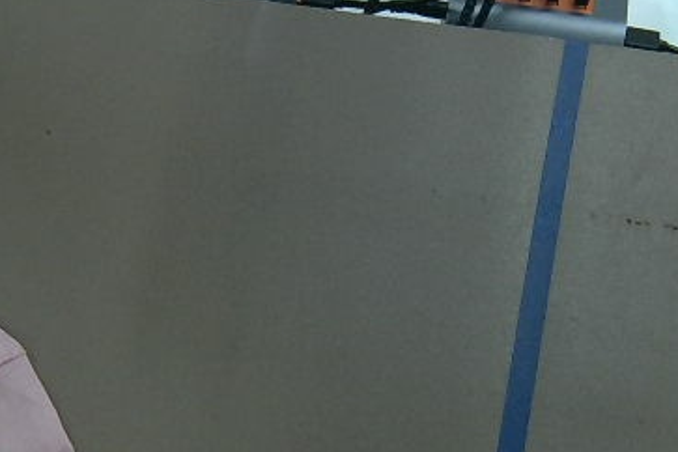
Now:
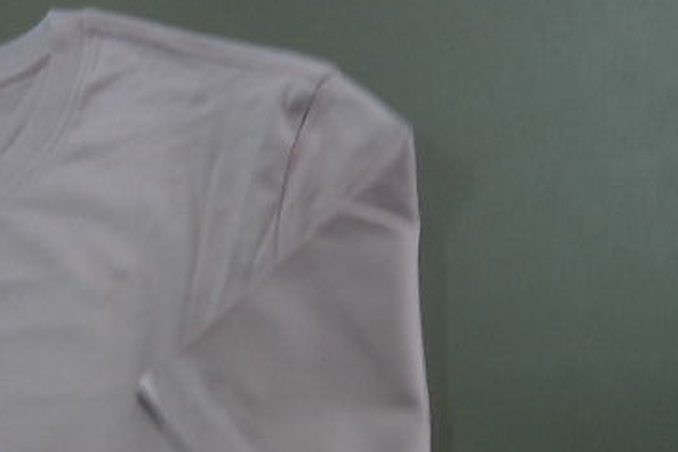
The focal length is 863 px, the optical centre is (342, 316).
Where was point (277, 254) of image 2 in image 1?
out of view
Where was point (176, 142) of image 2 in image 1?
out of view
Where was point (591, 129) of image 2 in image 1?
out of view
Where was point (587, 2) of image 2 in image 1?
[301, 382]
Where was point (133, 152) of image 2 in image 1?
out of view
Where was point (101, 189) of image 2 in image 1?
out of view
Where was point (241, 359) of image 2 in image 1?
out of view
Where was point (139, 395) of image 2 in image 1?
out of view
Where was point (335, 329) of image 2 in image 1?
out of view
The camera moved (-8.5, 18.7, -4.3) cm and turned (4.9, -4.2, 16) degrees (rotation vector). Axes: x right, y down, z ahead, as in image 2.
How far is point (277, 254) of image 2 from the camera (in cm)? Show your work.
Match in image 1: out of view, so can't triangulate
Estimated depth ≈ 36.6 cm
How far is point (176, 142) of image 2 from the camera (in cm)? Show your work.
Match in image 1: out of view, so can't triangulate
Estimated depth ≈ 39.5 cm
